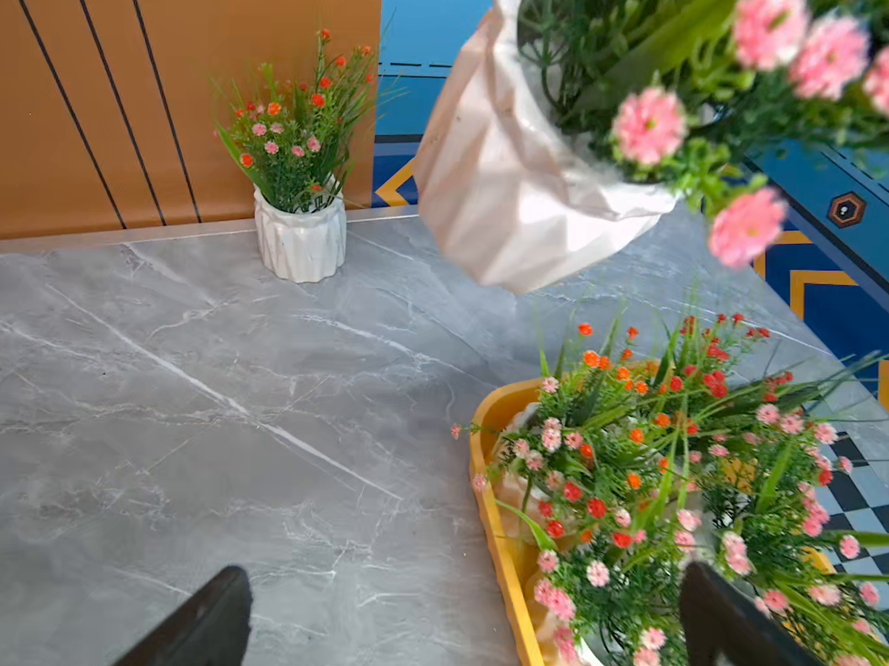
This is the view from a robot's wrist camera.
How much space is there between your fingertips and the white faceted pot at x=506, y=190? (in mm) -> approximately 107 millimeters
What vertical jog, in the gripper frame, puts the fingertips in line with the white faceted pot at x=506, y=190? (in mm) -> 63 millimeters up
